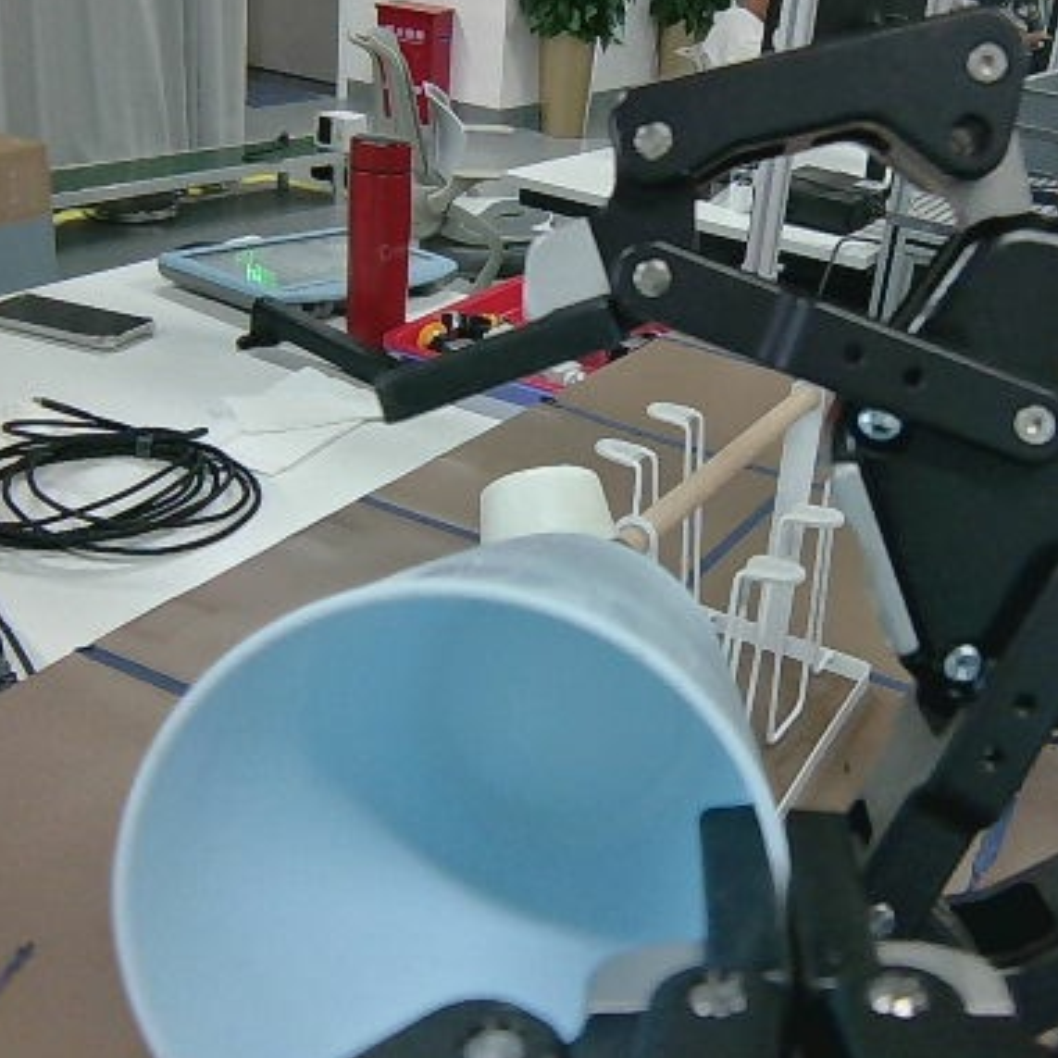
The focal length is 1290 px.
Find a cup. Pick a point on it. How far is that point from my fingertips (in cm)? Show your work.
Where the fingertips would meet: at (792, 889), depth: about 16.0 cm
Cup: at (429, 795), depth: about 20.5 cm
Forward = object depth - fingertip depth = 20.5 - 16.0 = 4.5 cm
Right of the fingertips: about -5.4 cm
Down from the fingertips: about 0.1 cm
Distance = sqrt(forward^2 + right^2 + down^2) = sqrt(4.5^2 + (-5.4)^2 + 0.1^2) = 7.0 cm
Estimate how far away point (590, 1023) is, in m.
0.119
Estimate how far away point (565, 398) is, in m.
1.130
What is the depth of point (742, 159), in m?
0.190
